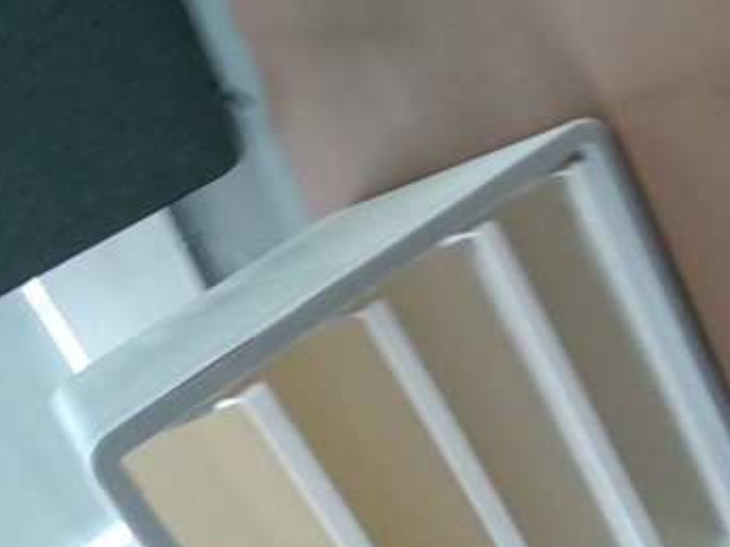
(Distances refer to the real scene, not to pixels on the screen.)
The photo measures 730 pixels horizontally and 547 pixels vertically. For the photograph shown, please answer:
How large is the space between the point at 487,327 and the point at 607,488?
10.6cm

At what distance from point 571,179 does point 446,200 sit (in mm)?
70

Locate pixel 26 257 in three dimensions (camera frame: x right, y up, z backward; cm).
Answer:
(-105.3, 4.5, -261.7)

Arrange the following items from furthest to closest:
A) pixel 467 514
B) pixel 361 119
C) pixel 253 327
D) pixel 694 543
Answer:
1. pixel 361 119
2. pixel 694 543
3. pixel 467 514
4. pixel 253 327

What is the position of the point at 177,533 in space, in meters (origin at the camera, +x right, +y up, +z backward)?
(-0.076, -0.105, -0.327)

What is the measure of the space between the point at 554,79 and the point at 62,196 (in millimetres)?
2433

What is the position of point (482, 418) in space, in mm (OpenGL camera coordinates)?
(66, -81, -451)

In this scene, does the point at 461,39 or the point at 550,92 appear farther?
the point at 461,39

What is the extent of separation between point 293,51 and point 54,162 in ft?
7.00

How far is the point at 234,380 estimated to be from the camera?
33.3cm

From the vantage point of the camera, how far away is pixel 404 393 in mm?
378

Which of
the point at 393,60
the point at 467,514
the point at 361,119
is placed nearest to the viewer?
the point at 467,514

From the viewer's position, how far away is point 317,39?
2.076 ft

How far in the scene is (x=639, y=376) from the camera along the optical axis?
17.87 inches

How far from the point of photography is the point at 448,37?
0.49 meters

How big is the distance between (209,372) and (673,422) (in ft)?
0.90

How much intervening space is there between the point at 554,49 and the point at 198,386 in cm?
24.8

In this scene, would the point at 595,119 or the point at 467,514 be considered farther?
the point at 595,119

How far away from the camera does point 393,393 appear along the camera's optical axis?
384 millimetres

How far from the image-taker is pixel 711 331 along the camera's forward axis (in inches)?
16.94

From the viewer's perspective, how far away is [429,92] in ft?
1.77

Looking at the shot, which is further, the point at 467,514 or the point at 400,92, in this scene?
the point at 400,92

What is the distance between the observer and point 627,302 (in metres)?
0.44
